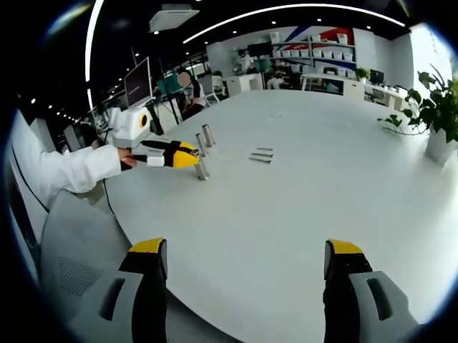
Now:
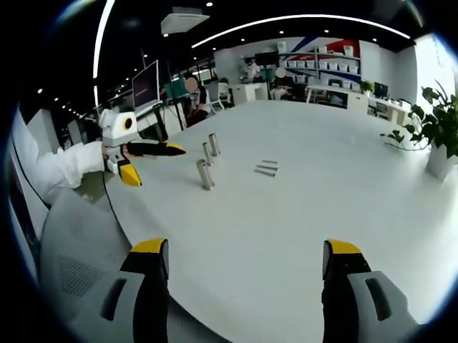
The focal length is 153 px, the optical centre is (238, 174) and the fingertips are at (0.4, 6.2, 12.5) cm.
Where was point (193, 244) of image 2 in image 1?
[190, 238]
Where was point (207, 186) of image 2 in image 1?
[202, 177]
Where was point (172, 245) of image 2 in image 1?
[170, 240]
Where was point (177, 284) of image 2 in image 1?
[176, 280]
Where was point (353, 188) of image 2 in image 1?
[352, 174]
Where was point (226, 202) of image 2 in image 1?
[222, 192]
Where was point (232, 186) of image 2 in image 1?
[228, 175]
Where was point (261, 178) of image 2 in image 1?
[256, 166]
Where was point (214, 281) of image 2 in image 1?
[213, 275]
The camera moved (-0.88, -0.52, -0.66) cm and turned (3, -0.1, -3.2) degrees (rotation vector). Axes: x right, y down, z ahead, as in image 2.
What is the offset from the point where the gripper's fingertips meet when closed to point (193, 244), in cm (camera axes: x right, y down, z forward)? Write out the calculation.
In image 1: (190, 238)
Lens distortion: too large to triangulate
Depth by eye ≈ 21.5 cm
Right of the camera ≈ -7.1 cm
Down from the camera ≈ 11.0 cm
From the fingertips = (right, down, depth) − fingertips = (-7.1, 11.0, 21.5) − (0.4, 6.2, 12.5) = (-7.5, 4.8, 9.0) cm
Between the fingers? no
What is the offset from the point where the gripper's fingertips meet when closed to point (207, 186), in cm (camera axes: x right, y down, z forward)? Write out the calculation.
In image 1: (202, 177)
Lens distortion: small
Corrected for the turn = (202, 177) rotated by (-3, 0.1, 3.2) degrees = (202, 183)
Disparity in x = 202 − 207 = -5 px, too small to triangulate
Depth by eye ≈ 31.5 cm
Right of the camera = (x − centre x) × depth / focal length = (207 − 238) × 31.5 / 153 = -6.4 cm
Down from the camera = (y − centre y) × depth / focal length = (186 − 174) × 31.5 / 153 = 2.5 cm
From the fingertips = (right, down, depth) − fingertips = (-6.4, 2.5, 31.5) − (0.4, 6.2, 12.5) = (-6.8, -3.7, 19.0) cm
Between the fingers? no
